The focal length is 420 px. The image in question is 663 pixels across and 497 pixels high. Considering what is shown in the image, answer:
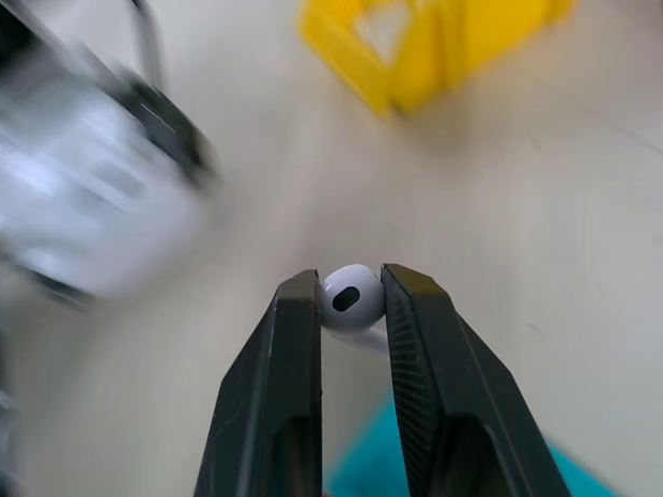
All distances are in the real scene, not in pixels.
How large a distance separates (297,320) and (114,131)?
0.095 meters

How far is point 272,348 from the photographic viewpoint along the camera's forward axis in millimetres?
67

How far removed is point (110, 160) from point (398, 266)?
3.65 inches

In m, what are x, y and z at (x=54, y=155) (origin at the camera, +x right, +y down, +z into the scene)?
(-0.082, -0.028, 0.124)

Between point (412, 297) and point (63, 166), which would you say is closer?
point (412, 297)

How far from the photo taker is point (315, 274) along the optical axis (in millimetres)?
92

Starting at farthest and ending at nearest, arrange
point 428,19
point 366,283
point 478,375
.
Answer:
1. point 428,19
2. point 366,283
3. point 478,375

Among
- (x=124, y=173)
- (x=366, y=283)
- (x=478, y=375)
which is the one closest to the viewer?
(x=478, y=375)

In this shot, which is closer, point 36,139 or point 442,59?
point 36,139

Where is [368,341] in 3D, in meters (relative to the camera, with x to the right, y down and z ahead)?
(0.010, 0.025, 0.112)

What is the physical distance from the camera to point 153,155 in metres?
0.131

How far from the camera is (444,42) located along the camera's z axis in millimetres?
263

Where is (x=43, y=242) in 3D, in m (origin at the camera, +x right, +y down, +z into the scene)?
(-0.086, -0.002, 0.125)

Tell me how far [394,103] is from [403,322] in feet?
0.796

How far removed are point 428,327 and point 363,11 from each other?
337mm

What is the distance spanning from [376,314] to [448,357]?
0.032 m

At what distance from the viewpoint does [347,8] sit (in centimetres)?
33.0

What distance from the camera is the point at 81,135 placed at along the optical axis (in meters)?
0.127

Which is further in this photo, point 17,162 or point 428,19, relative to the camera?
point 428,19

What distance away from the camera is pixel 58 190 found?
0.405ft

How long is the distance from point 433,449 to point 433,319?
0.020 metres

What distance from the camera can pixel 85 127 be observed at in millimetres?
128

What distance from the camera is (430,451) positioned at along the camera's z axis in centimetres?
6.2
